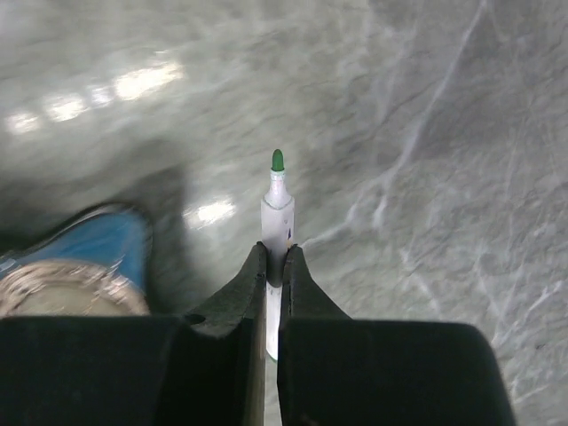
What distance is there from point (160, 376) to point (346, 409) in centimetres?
1.7

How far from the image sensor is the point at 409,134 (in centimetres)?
17.9

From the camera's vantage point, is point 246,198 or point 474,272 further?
point 474,272

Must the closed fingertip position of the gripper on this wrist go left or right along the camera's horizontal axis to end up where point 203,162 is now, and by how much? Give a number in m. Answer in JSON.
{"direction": "left", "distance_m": 0.040}

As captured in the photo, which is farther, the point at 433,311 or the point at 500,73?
the point at 433,311

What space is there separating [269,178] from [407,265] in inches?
3.96

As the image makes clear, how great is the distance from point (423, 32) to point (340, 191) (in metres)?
0.085

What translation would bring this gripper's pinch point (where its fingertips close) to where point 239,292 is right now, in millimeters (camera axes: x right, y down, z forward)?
(-8, 3, -56)

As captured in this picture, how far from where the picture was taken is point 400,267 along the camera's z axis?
8.39 inches

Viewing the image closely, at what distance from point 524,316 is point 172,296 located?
0.766 ft

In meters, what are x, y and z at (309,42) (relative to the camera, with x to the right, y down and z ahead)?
(0.009, -0.078, 0.159)

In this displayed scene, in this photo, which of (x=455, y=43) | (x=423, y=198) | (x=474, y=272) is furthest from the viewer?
(x=474, y=272)

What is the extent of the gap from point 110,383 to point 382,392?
0.94 inches

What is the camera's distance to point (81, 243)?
0.564 ft

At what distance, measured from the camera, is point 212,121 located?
0.567 ft

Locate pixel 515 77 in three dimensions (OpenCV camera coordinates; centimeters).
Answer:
(11.0, -6.5, 16.9)

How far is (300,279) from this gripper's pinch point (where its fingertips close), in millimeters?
46

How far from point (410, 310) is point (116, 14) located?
9.04 inches

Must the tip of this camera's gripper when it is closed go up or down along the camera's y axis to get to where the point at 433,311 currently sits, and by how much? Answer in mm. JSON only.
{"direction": "down", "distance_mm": 48}

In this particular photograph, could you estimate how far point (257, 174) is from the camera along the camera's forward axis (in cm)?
18.5

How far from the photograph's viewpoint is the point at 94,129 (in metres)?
0.173

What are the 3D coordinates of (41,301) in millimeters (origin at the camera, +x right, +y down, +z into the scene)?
(-148, 53, 205)

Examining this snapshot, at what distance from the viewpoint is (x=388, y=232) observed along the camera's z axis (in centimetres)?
20.3

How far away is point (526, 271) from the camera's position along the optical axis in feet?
0.714

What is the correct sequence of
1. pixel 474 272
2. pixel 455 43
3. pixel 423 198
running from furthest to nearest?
pixel 474 272 > pixel 423 198 > pixel 455 43

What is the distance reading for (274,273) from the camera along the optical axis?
114mm

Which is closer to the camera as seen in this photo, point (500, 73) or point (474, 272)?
point (500, 73)
